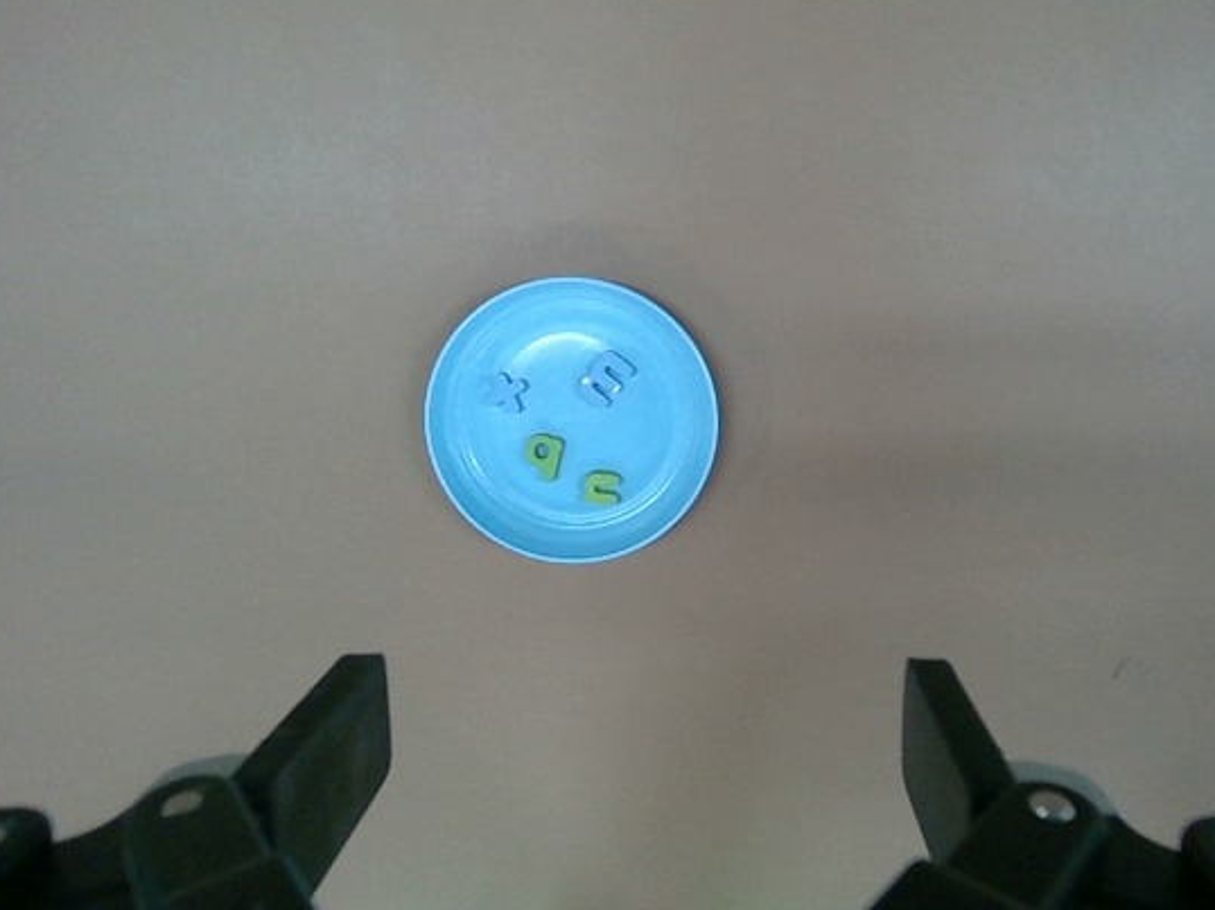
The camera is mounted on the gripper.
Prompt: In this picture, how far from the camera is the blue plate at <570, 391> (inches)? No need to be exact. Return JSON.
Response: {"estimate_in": 24}

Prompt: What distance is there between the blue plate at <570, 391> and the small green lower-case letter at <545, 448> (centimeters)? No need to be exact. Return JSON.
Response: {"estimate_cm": 4}

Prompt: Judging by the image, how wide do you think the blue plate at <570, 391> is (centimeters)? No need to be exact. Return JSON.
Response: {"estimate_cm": 20}

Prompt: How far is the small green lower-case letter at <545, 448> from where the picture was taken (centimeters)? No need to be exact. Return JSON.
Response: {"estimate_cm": 62}

